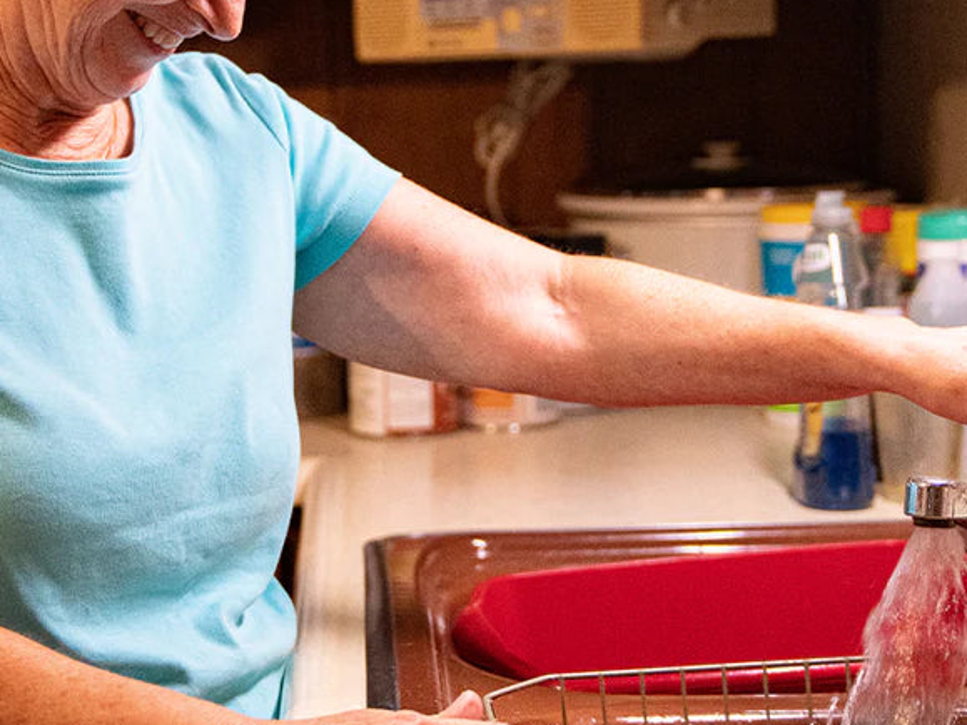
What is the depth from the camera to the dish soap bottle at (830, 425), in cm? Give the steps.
Edge pixels: (832, 190), (830, 510)
Physical span across the line of sight ≈ 28.0 cm
Apparent span = √((832 - 830)² + (510 - 190)²) = 320 px
Focal length ≈ 1660 px
Distance from the camera = focal length × physical span / apparent span = 1660 × 28.0 / 320 = 145.2 cm
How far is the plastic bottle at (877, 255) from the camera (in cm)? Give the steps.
Edge pixels: (875, 204), (883, 308)
Physical span across the line of sight ≈ 10.6 cm
Apparent span = √((883 - 875)² + (308 - 204)²) = 104 px
Distance from the camera = focal length × physical span / apparent span = 1660 × 10.6 / 104 = 169.2 cm
